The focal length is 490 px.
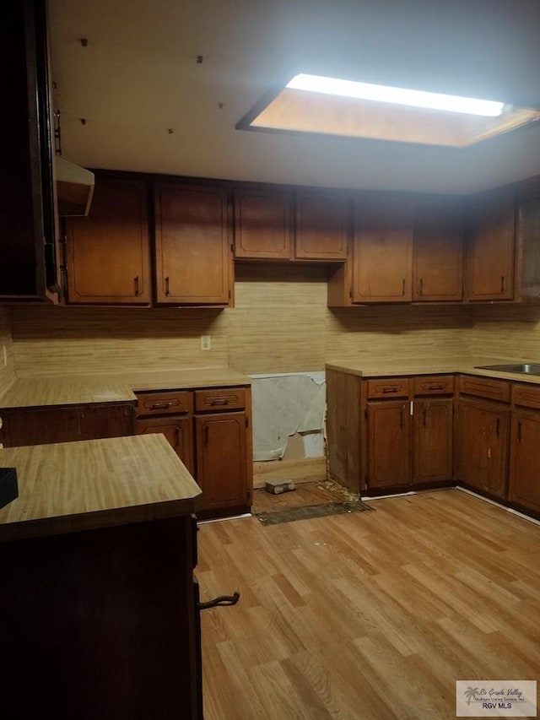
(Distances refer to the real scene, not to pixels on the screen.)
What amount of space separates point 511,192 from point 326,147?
166 cm

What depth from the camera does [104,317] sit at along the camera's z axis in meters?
3.35

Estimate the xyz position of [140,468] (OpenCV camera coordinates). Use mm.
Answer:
(-345, 290, 1316)

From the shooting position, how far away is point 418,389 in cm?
353

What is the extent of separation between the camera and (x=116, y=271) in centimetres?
309

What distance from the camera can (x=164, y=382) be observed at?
3.05 m

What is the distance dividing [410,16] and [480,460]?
2.84 meters

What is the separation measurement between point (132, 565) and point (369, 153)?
96.0 inches

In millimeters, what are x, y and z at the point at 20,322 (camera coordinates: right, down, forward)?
(-1596, -238, 3160)

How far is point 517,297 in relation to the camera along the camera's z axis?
3.52 metres

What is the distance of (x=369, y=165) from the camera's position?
117 inches

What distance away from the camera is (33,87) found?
1.04 metres

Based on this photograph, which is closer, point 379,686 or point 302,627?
point 379,686

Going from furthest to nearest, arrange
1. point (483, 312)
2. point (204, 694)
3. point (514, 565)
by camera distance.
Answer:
point (483, 312), point (514, 565), point (204, 694)

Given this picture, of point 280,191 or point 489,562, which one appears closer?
point 489,562

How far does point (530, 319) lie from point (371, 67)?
2.68 meters

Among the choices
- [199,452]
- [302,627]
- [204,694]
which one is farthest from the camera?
[199,452]

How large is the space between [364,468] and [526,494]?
40.5 inches

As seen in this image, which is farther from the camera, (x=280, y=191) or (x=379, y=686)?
(x=280, y=191)

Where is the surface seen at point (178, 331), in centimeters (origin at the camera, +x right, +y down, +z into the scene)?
(-65, -20, 352)

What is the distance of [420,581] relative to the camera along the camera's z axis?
95.2 inches

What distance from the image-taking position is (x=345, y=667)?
6.06 feet

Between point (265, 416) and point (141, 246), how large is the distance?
1.54m
